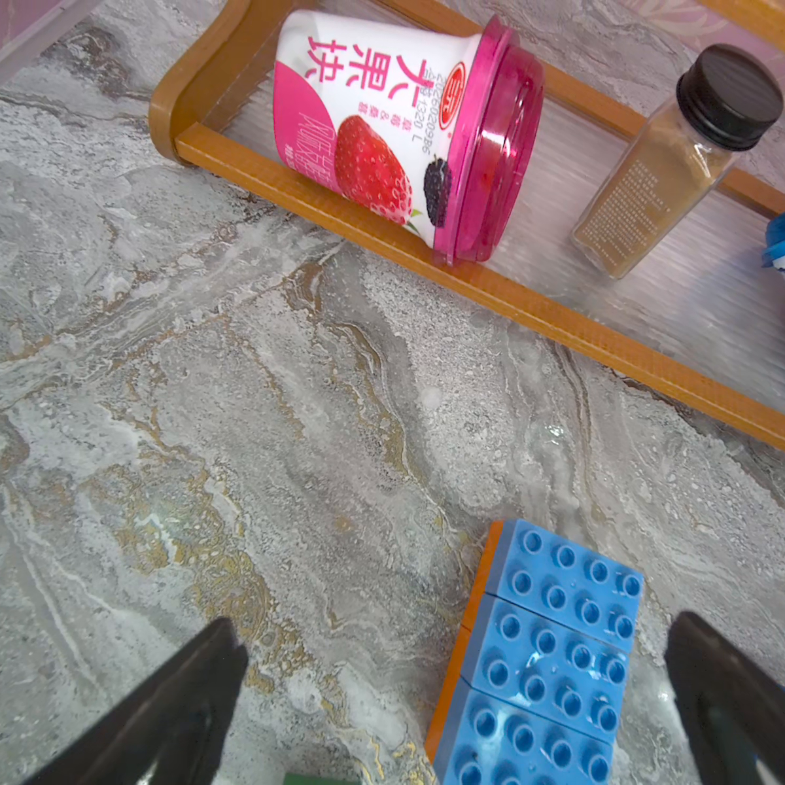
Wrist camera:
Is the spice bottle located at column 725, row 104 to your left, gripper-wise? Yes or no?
No

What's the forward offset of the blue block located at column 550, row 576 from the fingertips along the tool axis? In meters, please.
0.07 meters

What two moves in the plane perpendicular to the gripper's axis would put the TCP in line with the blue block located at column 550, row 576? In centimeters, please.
Right 4 centimeters, down 6 centimeters

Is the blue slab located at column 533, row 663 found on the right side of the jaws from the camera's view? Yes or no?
Yes

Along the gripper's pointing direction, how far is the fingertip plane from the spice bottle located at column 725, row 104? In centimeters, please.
14 centimeters

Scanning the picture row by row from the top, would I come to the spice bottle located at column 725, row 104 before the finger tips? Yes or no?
Yes

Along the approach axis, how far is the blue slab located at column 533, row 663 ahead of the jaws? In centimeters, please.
5 centimeters

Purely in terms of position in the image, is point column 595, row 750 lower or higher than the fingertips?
Lower

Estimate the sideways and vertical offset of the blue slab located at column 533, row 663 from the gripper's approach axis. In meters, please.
Right 0.03 meters, down 0.08 meters

